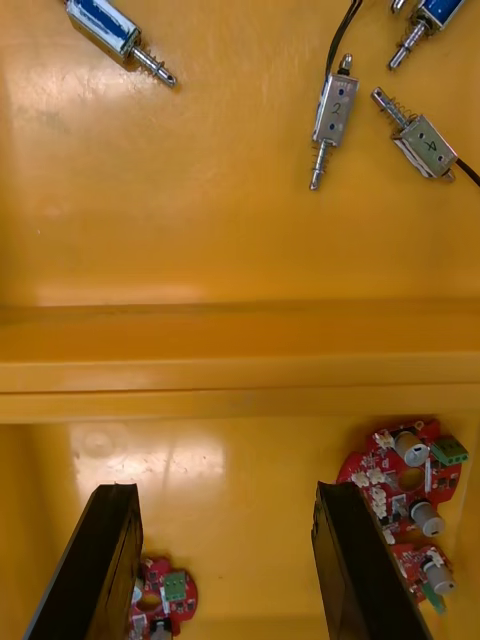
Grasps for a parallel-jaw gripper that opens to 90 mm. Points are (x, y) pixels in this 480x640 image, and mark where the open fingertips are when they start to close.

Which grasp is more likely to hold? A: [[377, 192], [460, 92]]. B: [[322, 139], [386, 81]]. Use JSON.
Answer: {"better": "A", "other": "blocked"}

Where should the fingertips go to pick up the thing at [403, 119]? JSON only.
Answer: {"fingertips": [[376, 157], [436, 103]]}

